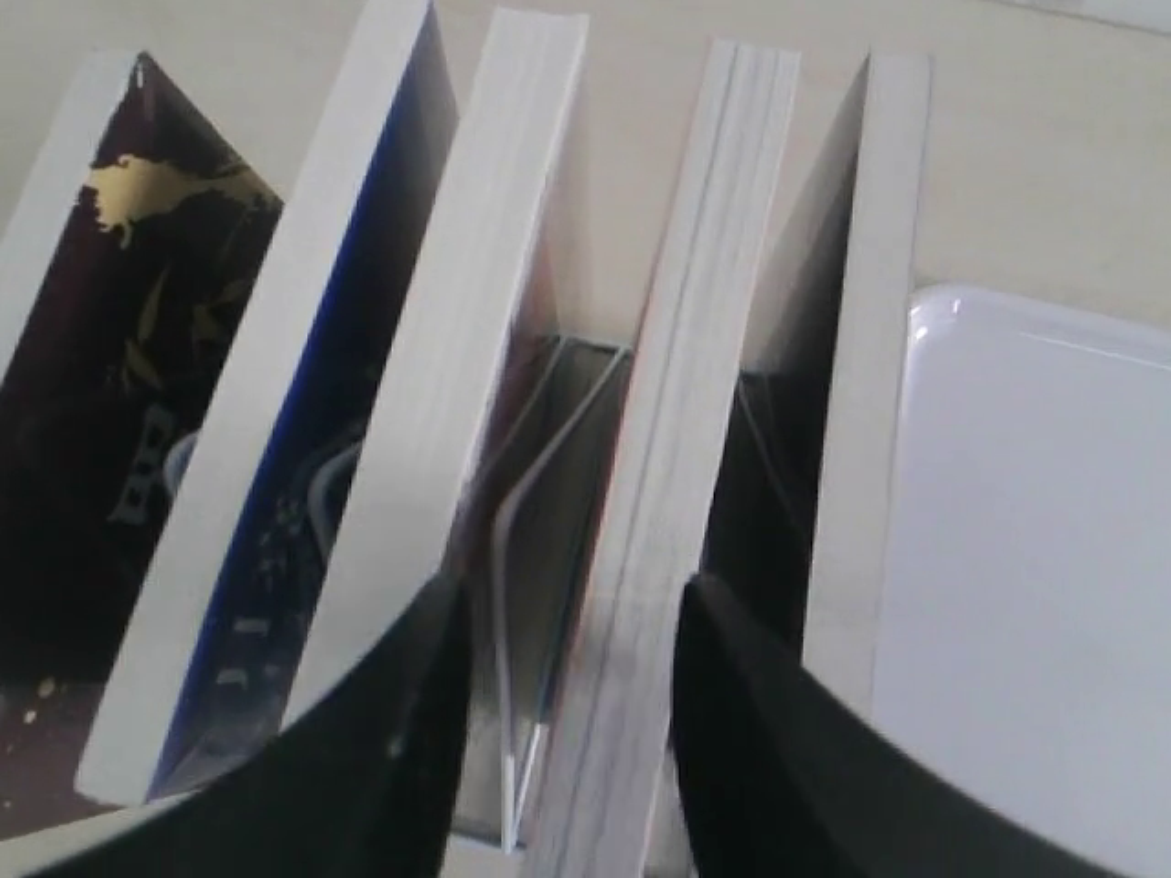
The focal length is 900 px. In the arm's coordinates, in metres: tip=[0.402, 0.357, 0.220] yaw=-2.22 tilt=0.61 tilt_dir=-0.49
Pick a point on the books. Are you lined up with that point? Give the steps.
Books: pixel (705, 366)
Spot straight below the gripper: (583, 640)
Offset right in the image: about 0.018 m
Offset up in the image: about 0.041 m
Image right, in the arm's axes = (cos(yaw), sin(yaw)) = (cos(-2.22), sin(-2.22)) = (-0.605, -0.797)
Image up, in the arm's axes = (-sin(yaw), cos(yaw)) = (0.797, -0.605)
Move = offset right * image right + offset up * image up = 0.018 * (-0.605, -0.797) + 0.041 * (0.797, -0.605) = (0.022, -0.039) m
Goal = tip + move = (0.402, 0.357) + (0.022, -0.039) = (0.424, 0.318) m
Distance to move = sqrt(0.022^2 + (-0.039)^2) = 0.045 m
Lined up (within 0.02 m)? 0.045 >= 0.02, so no
